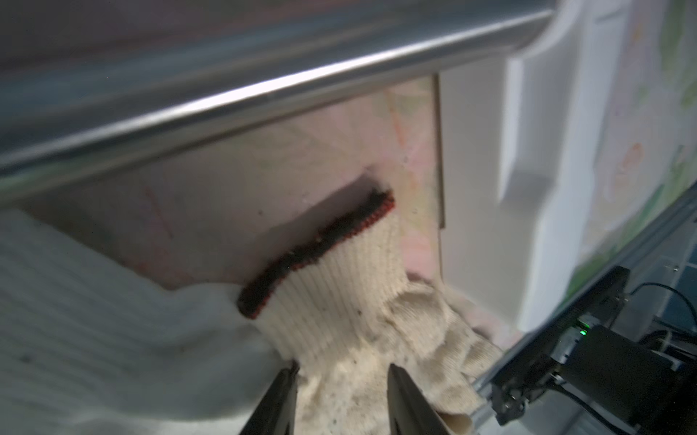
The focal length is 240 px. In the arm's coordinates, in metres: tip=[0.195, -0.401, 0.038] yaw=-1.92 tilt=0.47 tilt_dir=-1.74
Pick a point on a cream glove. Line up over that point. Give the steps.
Cream glove: pixel (335, 304)
Spot straight below the gripper: (330, 352)
Offset right in the image ≈ 0.004 m
Offset up in the image ≈ 0.022 m
Image right, in the arm's axes = (cos(yaw), sin(yaw)) = (cos(-1.92), sin(-1.92)) = (-0.342, -0.940)
Image up, in the arm's axes = (-sin(yaw), cos(yaw)) = (0.940, -0.342)
Move = offset right × image right + offset up × image up = 0.004 × (-0.342, -0.940) + 0.022 × (0.940, -0.342) = (0.019, -0.011) m
New position = tip + move = (0.195, -0.401) + (0.019, -0.011) = (0.214, -0.412) m
Length of the move = √(0.019² + (-0.011)²) = 0.022 m
Lined up already (within 0.02 m)? 0.022 ≥ 0.02, so no
